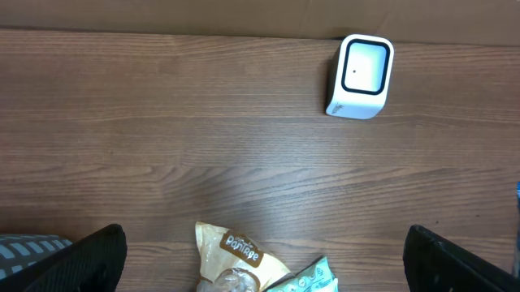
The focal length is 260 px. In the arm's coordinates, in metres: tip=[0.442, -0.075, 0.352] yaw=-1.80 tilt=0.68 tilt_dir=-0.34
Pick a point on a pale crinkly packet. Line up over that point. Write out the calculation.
Pale crinkly packet: pixel (240, 268)
Going straight down, the gripper lands at: (240, 213)
Gap right in the image ≈ 0.001 m
Gap up in the image ≈ -0.077 m
Image right, in the arm's axes = (cos(yaw), sin(yaw)) = (cos(-1.80), sin(-1.80)) = (-0.227, -0.974)
Image up, in the arm's axes = (-sin(yaw), cos(yaw)) = (0.974, -0.227)
Move = gap right × image right + gap up × image up = 0.001 × (-0.227, -0.974) + (-0.077) × (0.974, -0.227) = (-0.075, 0.017) m
Target = tip + move = (0.442, -0.075) + (-0.075, 0.017) = (0.367, -0.058) m
Length of the move = √((-0.075)² + 0.017²) = 0.077 m
Lined up to begin with (within 0.02 m)? 0.077 ≥ 0.02, so no
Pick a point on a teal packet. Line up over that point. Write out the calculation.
Teal packet: pixel (314, 280)
Going straight down, the gripper lands at: (240, 213)
Gap right in the image ≈ 0.115 m
Gap up in the image ≈ -0.098 m
Image right, in the arm's axes = (cos(yaw), sin(yaw)) = (cos(-1.80), sin(-1.80)) = (-0.227, -0.974)
Image up, in the arm's axes = (-sin(yaw), cos(yaw)) = (0.974, -0.227)
Move = gap right × image right + gap up × image up = 0.115 × (-0.227, -0.974) + (-0.098) × (0.974, -0.227) = (-0.122, -0.090) m
Target = tip + move = (0.442, -0.075) + (-0.122, -0.090) = (0.320, -0.165) m
Length of the move = √((-0.122)² + (-0.090)²) = 0.152 m
Lined up to begin with (within 0.02 m)? 0.152 ≥ 0.02, so no
